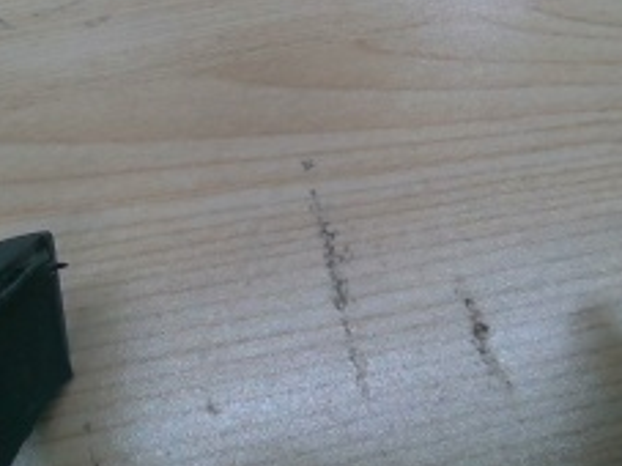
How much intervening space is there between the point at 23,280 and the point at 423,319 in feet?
0.202

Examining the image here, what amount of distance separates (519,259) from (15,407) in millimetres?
82

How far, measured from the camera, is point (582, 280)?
0.104 meters

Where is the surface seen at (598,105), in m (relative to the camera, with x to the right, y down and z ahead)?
(0.057, -0.026, 0.120)

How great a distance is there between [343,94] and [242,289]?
4.6 centimetres

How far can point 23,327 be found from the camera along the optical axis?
2.85 inches

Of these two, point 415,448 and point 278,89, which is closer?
point 415,448

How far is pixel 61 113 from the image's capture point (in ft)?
0.382

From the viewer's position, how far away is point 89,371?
9.5cm

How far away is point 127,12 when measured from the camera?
128 mm

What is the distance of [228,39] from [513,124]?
61 mm

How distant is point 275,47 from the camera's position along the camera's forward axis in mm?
125

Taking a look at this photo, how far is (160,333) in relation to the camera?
9.8 cm

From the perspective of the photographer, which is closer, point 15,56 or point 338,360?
point 338,360

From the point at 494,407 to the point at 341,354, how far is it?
0.082 feet

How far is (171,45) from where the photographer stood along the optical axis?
12.4cm

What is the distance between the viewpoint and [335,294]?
0.334 feet

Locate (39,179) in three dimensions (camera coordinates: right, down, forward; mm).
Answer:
(-51, -10, 110)

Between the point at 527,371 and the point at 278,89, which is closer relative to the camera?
the point at 527,371

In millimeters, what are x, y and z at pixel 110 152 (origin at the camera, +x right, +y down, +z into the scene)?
(-39, -16, 113)
